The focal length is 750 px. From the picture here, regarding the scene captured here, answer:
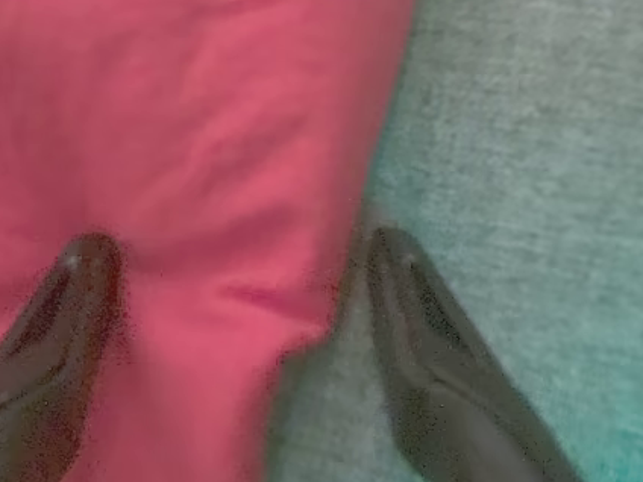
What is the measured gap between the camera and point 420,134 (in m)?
0.099

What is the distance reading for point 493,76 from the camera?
0.328 ft

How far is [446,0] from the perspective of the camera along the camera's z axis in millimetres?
104

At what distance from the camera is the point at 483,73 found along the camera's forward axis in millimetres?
100

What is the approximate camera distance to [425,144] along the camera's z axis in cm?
9.8
